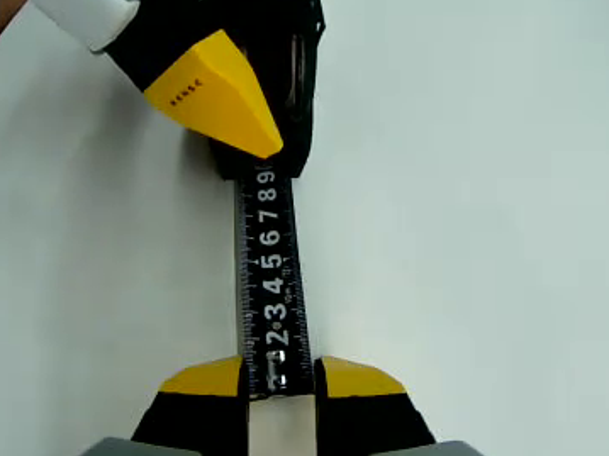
(1) If I'm looking through this camera, how far away is the black tape measure at [284, 26]?
A. 368 millimeters
B. 112 millimeters
C. 203 millimeters
Solution: B. 112 millimeters
(2) Okay, the point at [397, 36] versus the point at [491, 312]: which one's closer to the camera?
A. the point at [491, 312]
B. the point at [397, 36]
Solution: A. the point at [491, 312]
(3) How far from the point at [397, 36] is the black tape measure at [284, 26]?
A. 251 millimeters
B. 430 millimeters
C. 85 millimeters
D. 146 millimeters
Solution: D. 146 millimeters
